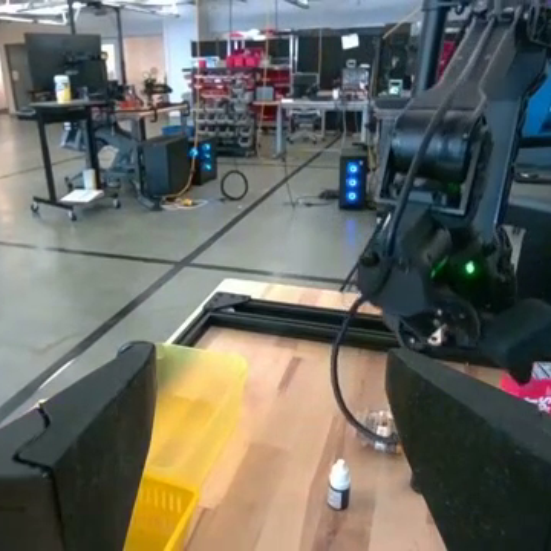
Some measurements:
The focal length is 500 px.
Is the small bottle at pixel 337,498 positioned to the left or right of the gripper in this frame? right
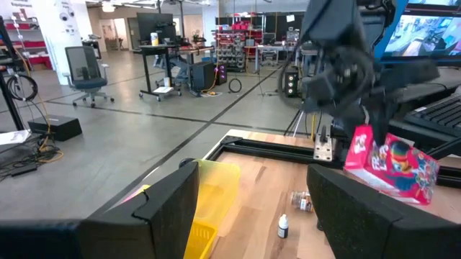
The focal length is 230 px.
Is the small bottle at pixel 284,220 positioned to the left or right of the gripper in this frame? right
